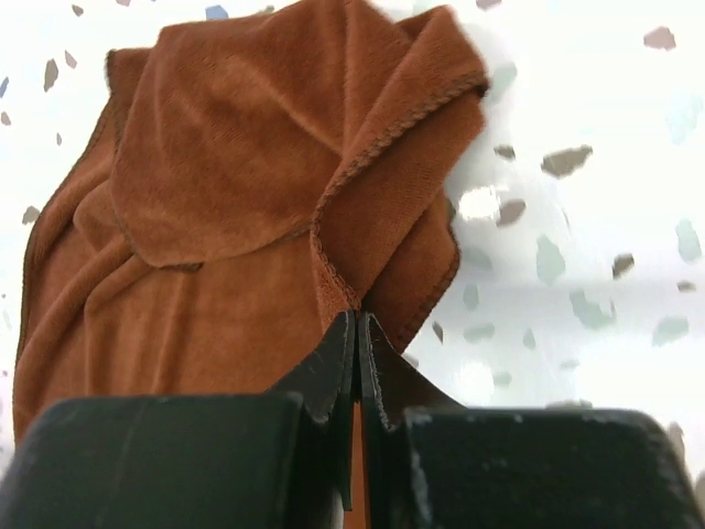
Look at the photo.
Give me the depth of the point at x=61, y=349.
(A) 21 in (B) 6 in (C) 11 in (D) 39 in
C
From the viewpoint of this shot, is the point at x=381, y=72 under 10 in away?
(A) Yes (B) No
A
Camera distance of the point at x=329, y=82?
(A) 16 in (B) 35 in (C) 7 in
C
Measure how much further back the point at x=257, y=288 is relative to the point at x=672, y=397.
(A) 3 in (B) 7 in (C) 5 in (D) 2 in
A
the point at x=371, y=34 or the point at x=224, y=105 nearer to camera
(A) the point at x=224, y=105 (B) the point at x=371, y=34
B
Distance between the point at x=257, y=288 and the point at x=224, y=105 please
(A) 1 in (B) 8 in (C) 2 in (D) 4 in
D
